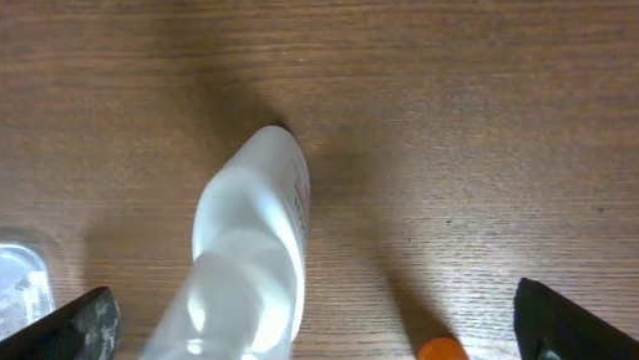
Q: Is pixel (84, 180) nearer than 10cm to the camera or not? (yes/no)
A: no
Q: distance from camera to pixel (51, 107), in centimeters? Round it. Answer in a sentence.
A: Pixel (51, 107) has a depth from the camera of 20cm.
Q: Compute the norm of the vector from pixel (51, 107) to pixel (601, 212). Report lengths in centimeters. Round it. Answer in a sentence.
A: The vector from pixel (51, 107) to pixel (601, 212) has a length of 29cm.
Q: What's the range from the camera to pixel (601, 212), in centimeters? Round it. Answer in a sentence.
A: Pixel (601, 212) has a depth from the camera of 22cm.
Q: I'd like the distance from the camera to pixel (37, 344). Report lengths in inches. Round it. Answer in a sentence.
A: Pixel (37, 344) is at a depth of 3in.
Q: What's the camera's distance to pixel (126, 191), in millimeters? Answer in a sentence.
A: The depth of pixel (126, 191) is 211mm.
